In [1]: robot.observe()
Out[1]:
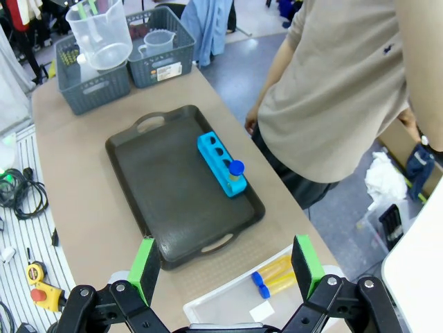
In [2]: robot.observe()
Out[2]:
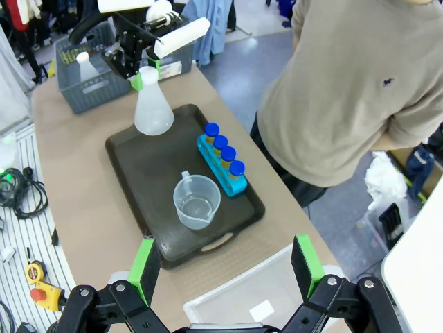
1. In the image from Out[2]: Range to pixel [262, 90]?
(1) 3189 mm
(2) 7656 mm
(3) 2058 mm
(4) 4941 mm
3
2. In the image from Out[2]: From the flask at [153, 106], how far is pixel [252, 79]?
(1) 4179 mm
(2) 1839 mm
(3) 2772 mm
2
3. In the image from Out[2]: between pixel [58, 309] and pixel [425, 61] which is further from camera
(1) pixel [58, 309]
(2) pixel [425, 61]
1
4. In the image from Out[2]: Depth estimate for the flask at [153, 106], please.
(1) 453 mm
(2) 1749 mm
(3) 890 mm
1
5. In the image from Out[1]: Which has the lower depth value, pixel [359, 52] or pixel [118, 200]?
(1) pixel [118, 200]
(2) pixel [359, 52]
2
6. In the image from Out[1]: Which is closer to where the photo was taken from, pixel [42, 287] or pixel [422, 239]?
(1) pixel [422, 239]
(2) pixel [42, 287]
2
